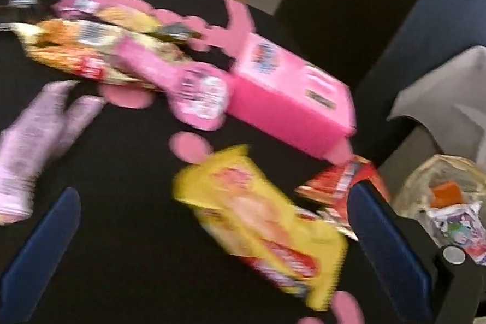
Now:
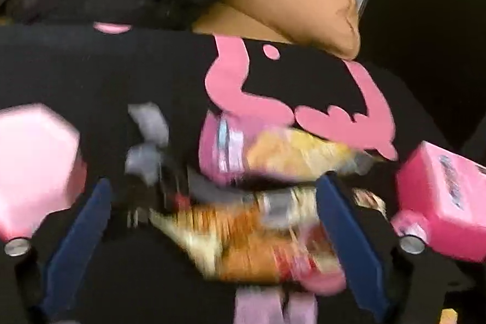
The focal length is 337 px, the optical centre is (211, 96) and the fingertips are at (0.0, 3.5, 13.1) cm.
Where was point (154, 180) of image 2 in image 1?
[23, 7]
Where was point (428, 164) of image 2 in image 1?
[243, 43]
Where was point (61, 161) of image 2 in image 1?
out of view
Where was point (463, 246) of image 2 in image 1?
[276, 118]
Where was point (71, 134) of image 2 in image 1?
out of view
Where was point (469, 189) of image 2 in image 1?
[284, 68]
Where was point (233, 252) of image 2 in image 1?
[50, 46]
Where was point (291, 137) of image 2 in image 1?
[138, 17]
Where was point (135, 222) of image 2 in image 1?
[3, 28]
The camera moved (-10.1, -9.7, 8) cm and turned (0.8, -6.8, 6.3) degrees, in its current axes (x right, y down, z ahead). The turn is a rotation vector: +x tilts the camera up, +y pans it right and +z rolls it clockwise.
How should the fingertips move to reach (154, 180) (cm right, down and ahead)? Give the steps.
In image 1: (23, 7)
Lens distortion: too large to triangulate
Depth ~ 17.5 cm
Right of the camera ~ -3.1 cm
Down from the camera ~ 4.5 cm
Offset = (right, down, depth) - fingertips = (-3.1, 4.5, 17.5) - (0.0, 3.5, 13.1) = (-3.1, 1.0, 4.4) cm
Would closing now pinch that exact spot? no
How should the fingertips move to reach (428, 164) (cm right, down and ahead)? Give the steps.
In image 1: (243, 43)
Lens distortion: too large to triangulate
Depth ~ 20.6 cm
Right of the camera ~ 15.9 cm
Down from the camera ~ 5.0 cm
Offset = (right, down, depth) - fingertips = (15.9, 5.0, 20.6) - (0.0, 3.5, 13.1) = (15.9, 1.5, 7.5) cm
Would closing now pinch that exact spot? no
